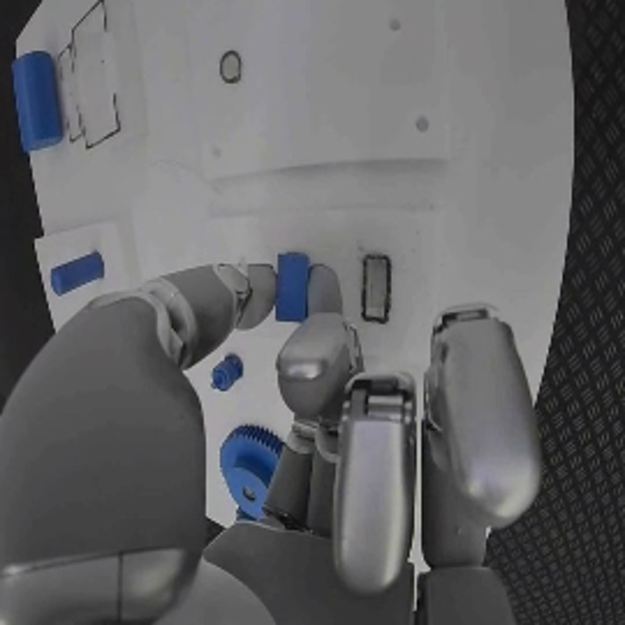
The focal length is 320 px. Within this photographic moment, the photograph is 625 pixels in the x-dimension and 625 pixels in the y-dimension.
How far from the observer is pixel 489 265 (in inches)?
4.60

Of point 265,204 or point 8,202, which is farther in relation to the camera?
point 8,202

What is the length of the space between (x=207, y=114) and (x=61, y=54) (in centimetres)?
14.5

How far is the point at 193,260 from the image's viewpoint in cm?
16.5

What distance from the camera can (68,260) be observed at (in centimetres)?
19.6

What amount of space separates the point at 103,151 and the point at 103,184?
0.018 meters

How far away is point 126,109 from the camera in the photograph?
0.139 m

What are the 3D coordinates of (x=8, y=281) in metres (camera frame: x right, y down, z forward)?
(-0.442, -0.049, 0.319)

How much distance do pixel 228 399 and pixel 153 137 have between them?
13.5 cm

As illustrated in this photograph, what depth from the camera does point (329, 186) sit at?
0.130 m

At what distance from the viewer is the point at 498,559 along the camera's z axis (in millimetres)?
149

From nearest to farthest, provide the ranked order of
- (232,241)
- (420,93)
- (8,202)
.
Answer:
(420,93), (232,241), (8,202)

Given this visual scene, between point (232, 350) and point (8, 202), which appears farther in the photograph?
point (8, 202)

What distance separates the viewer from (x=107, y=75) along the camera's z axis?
0.134m

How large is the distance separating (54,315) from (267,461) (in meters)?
0.232

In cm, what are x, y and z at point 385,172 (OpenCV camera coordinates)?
(3.0, -4.5, 12.2)

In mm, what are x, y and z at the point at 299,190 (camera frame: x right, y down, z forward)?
(-5, -43, 135)

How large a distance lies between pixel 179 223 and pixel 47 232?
6.95 inches

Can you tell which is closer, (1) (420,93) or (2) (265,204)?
(1) (420,93)

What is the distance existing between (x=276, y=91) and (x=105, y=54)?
0.109m

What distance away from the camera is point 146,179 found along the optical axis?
0.163 meters

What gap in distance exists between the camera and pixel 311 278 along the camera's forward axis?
5.15 inches

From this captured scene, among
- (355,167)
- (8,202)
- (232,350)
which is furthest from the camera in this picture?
(8,202)
